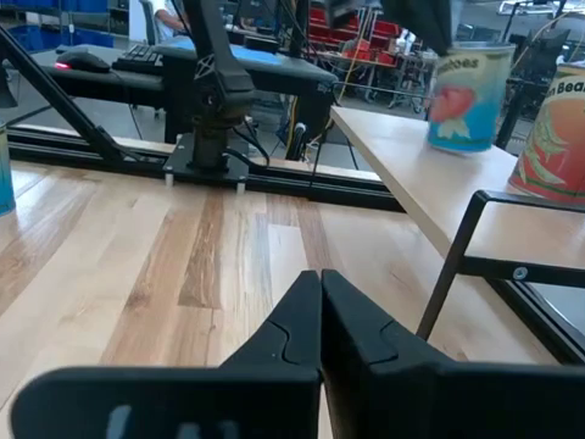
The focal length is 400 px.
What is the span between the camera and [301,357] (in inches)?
2.38

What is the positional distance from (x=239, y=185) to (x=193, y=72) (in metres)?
0.493

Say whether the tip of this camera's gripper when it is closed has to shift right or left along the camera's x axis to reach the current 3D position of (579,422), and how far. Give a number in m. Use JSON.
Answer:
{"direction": "right", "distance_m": 0.019}

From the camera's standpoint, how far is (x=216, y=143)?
0.590m

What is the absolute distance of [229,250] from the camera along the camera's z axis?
0.453m

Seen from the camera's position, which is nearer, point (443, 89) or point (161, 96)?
point (443, 89)

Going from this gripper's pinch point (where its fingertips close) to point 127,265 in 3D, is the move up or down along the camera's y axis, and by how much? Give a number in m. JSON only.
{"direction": "down", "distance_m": 0.027}

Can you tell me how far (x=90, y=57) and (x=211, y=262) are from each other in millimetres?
768

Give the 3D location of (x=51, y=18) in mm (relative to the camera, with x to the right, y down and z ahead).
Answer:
(-2534, -2110, 4020)

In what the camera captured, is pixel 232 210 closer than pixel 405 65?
Yes

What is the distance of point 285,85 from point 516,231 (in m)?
0.847

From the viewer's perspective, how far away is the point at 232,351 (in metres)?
0.317

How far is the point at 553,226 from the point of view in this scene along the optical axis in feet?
0.898

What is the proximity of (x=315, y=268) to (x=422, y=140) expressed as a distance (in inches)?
7.42

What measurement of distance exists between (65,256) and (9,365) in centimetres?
13.9

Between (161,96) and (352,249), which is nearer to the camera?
(352,249)

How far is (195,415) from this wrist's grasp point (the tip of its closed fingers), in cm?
7.7

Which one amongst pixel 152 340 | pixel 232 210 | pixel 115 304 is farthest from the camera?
pixel 232 210

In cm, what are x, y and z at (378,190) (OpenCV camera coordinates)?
(14.3, -4.8, 66.9)

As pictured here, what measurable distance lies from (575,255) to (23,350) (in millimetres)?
372

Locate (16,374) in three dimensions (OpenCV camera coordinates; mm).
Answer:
(-189, 106, 260)

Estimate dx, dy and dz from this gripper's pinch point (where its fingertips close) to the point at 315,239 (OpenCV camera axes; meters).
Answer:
(0.023, 0.007, 0.405)

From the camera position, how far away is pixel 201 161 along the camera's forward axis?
600 mm

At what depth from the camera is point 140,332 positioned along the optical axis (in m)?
0.316

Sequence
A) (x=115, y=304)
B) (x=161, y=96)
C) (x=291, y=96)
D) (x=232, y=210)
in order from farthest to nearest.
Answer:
(x=291, y=96) → (x=161, y=96) → (x=232, y=210) → (x=115, y=304)

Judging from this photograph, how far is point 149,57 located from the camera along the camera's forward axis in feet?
3.363

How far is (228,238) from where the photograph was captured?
47.5 centimetres
